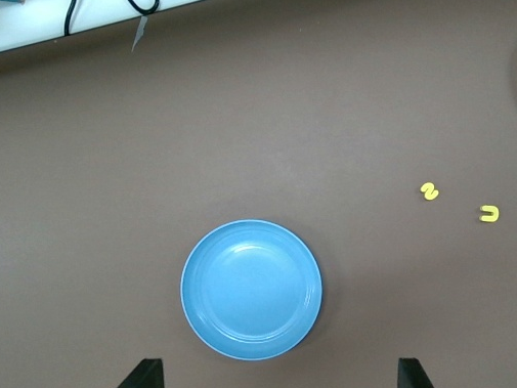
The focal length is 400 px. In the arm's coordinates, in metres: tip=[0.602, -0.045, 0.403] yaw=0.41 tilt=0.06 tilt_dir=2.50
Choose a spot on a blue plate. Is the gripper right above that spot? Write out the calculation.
Blue plate: pixel (250, 278)
Where the gripper would land: (309, 251)
Error right in the picture ≈ -0.085 m
Error up in the picture ≈ -0.040 m
Picture right, in the arm's axes = (cos(yaw), sin(yaw)) = (cos(0.41), sin(0.41)) = (0.917, 0.399)
Picture up, in the arm's axes = (-sin(yaw), cos(yaw)) = (-0.399, 0.917)
Move = error right × picture right + error up × picture up = -0.085 × (0.917, 0.399) + (-0.040) × (-0.399, 0.917) = (-0.062, -0.071) m
Goal = tip + move = (0.602, -0.045) + (-0.062, -0.071) = (0.540, -0.116) m
Length of the move = √((-0.062)² + (-0.071)²) = 0.094 m
Lined up (within 0.02 m)? 0.094 ≥ 0.02, so no
